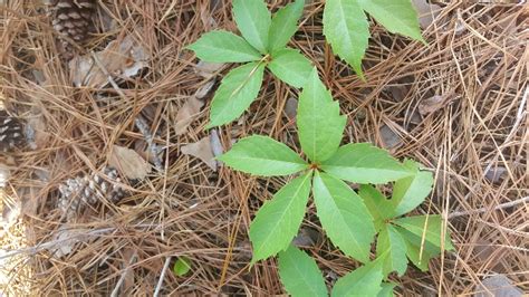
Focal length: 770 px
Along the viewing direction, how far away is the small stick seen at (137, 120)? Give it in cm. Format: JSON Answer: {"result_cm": 80.4}
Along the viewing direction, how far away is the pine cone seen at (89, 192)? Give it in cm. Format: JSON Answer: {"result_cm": 80.3}
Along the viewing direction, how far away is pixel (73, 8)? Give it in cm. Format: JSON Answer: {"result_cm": 80.3}
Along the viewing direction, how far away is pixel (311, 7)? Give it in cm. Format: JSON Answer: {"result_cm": 75.5}
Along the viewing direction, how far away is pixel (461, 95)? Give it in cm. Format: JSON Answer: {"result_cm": 73.3}
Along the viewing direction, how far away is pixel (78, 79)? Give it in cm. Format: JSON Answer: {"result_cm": 82.2}
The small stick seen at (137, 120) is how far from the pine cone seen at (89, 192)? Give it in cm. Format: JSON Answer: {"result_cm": 9.0}
